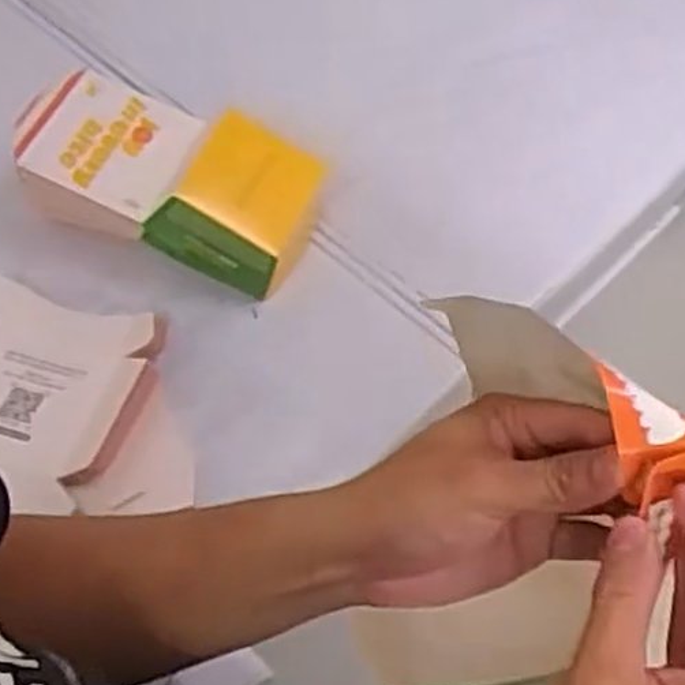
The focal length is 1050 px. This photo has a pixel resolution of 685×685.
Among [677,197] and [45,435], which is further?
[677,197]

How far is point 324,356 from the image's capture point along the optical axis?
0.816 m

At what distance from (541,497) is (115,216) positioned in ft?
1.818

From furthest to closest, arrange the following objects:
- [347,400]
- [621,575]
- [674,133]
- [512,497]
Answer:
[674,133] → [347,400] → [512,497] → [621,575]

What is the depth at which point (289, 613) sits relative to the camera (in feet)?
1.445

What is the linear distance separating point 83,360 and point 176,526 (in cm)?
39.0

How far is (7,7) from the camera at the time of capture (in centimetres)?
111.6

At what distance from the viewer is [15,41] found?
1093 mm

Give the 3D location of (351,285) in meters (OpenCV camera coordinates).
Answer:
(0.007, -0.047, 0.864)

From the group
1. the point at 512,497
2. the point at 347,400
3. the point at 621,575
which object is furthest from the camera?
the point at 347,400

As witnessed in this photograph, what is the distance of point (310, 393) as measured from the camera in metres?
0.811

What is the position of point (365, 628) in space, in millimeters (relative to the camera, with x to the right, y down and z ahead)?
(10, 123, 452)

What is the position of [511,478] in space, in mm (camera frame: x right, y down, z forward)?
(62, 50, 387)

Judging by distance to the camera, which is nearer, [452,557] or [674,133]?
[452,557]

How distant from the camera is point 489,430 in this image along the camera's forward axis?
0.419 m

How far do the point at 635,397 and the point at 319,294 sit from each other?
0.512m

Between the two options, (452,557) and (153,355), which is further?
(153,355)

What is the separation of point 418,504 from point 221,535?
93mm

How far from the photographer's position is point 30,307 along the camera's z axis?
0.850 metres

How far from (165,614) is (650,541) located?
0.684 feet

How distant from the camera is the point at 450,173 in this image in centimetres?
96.3

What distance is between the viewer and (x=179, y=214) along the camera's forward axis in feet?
2.637

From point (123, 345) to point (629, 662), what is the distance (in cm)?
56.6
